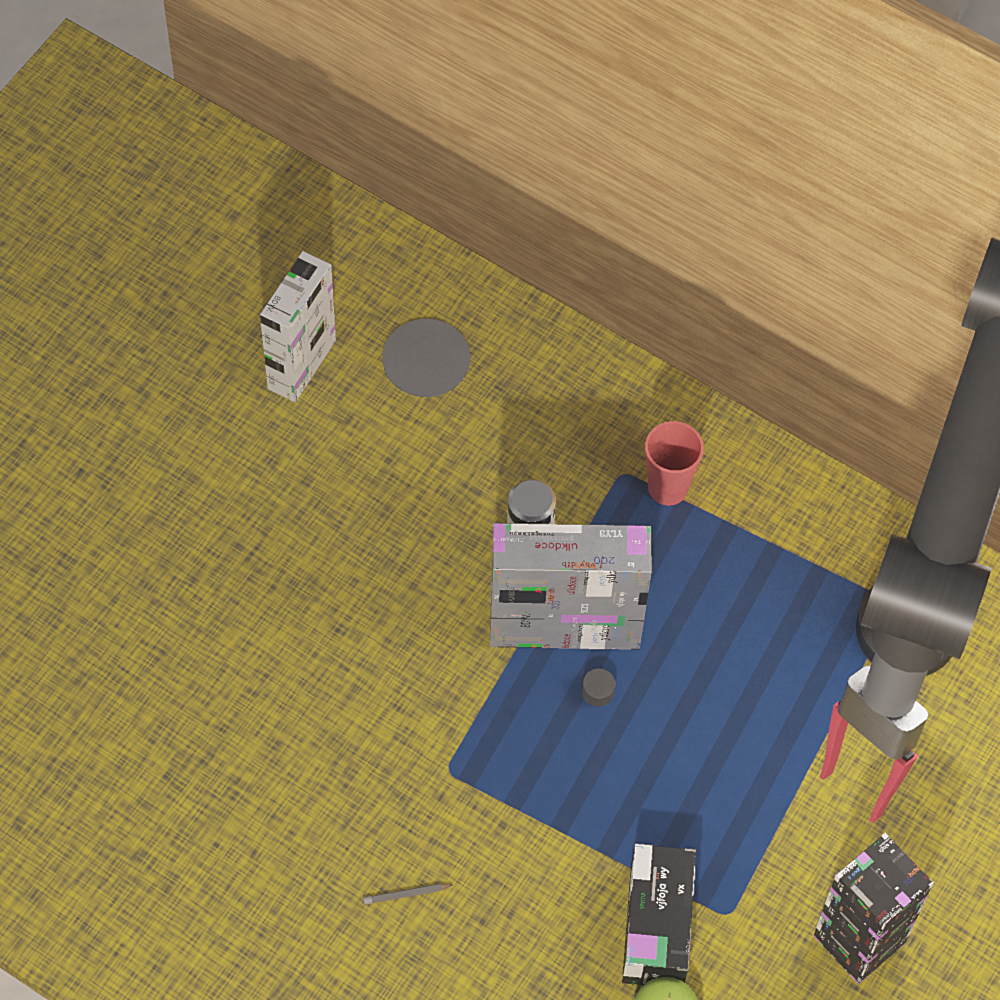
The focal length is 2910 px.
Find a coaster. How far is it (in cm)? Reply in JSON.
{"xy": [426, 358], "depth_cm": 345.0}
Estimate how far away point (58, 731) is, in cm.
323.3
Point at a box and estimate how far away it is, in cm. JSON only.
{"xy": [872, 908], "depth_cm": 295.0}
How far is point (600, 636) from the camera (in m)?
3.26
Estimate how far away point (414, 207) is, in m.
3.96
